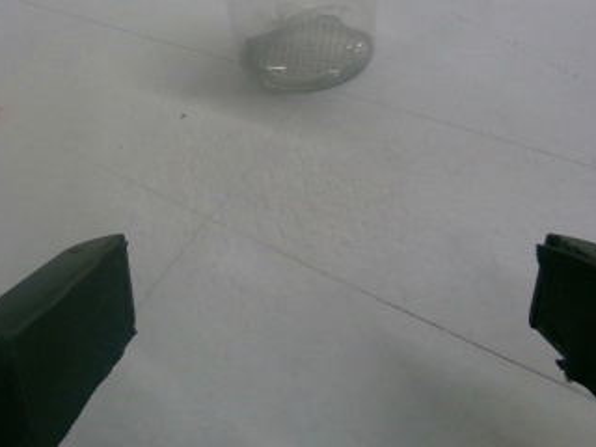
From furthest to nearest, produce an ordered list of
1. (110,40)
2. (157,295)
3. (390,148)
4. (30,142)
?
(110,40) > (30,142) > (390,148) > (157,295)

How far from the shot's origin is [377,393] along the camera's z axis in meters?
0.131

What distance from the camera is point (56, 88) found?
231 mm

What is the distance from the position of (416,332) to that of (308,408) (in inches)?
1.76

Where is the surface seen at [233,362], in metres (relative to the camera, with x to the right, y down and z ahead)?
(-0.022, 0.048, 0.140)

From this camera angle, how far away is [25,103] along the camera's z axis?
0.743 feet

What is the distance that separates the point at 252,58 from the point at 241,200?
0.092 m

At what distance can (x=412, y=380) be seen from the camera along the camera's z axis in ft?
0.434

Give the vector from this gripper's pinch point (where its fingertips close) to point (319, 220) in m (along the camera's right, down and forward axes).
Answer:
(0.001, -0.008, 0.055)

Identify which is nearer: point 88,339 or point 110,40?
point 88,339

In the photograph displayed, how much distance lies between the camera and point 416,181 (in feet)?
0.568

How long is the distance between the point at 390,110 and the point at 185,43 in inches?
5.26

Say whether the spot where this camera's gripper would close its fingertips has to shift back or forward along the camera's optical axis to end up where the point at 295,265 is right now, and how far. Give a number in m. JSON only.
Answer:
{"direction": "forward", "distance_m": 0.045}

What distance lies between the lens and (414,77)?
0.208m

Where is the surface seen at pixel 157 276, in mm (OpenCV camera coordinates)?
(-56, 21, 161)

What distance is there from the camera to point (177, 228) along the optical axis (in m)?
0.172

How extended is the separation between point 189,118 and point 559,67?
0.188 m

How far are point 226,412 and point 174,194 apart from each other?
0.096m

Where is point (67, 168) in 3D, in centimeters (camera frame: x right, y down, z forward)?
(-11.3, -2.7, 19.6)

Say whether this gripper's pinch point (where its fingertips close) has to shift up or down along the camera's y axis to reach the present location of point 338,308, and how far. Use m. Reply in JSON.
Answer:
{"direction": "down", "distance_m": 0.024}

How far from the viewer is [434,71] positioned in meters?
0.209

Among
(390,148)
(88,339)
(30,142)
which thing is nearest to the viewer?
(88,339)

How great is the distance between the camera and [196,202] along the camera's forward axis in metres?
0.178

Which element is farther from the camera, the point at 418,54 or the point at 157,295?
the point at 418,54

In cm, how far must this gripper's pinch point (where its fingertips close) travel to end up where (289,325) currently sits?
4.6

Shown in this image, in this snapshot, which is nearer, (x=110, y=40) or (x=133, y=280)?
(x=133, y=280)

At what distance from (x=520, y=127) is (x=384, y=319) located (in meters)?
0.112
